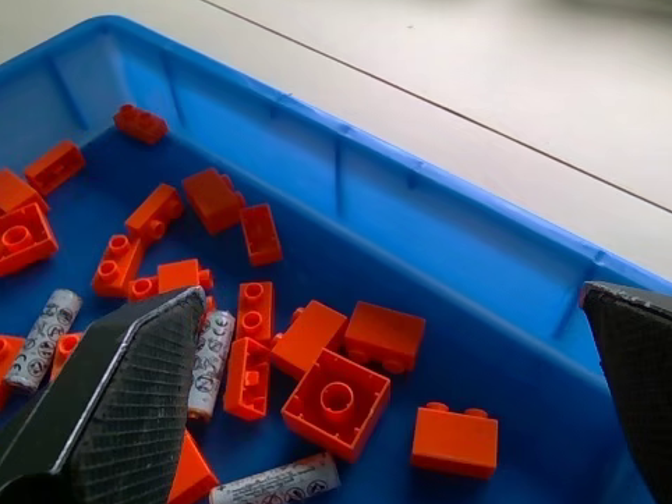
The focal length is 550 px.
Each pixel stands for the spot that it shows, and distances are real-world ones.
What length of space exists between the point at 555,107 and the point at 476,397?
0.654 feet

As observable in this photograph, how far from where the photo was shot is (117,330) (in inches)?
2.91

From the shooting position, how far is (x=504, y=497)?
7.50 inches

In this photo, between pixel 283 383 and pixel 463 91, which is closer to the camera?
pixel 283 383

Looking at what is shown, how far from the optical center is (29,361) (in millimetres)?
231

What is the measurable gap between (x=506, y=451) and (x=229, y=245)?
156mm

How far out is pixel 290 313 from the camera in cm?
24.5

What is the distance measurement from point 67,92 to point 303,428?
23.4cm

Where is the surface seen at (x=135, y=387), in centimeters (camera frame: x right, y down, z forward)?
(-2.6, 1.8, 7.1)

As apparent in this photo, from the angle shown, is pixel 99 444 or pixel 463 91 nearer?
pixel 99 444

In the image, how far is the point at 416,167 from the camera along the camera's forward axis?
0.733 feet

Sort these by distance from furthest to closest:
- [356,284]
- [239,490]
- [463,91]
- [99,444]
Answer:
1. [463,91]
2. [356,284]
3. [239,490]
4. [99,444]

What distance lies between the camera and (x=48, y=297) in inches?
10.32

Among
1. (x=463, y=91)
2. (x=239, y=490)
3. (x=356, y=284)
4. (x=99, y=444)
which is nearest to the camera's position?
(x=99, y=444)

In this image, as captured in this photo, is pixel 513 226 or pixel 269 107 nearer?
pixel 513 226

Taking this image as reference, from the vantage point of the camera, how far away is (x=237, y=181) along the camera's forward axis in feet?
0.974

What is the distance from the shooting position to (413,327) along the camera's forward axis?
225mm

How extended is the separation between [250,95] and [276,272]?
0.084 m

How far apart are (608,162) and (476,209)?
0.432 ft

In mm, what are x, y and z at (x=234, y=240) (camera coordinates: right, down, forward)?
(-50, -6, 273)

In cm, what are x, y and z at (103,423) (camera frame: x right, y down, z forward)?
(-2.6, 2.0, 6.3)

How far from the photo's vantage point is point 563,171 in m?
0.296
